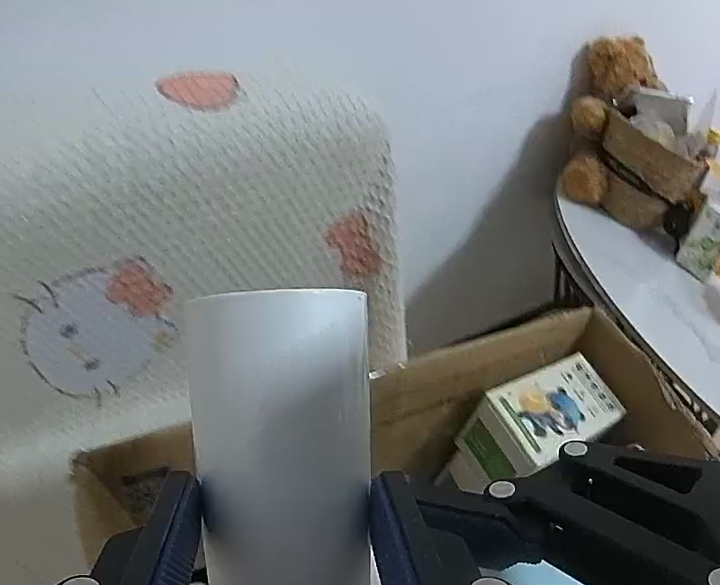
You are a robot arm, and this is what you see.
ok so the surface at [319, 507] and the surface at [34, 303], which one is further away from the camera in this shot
surface at [34, 303]
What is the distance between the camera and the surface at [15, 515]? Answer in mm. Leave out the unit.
323
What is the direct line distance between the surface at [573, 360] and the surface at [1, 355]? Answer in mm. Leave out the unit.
356
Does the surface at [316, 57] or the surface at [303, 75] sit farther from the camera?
surface at [316, 57]
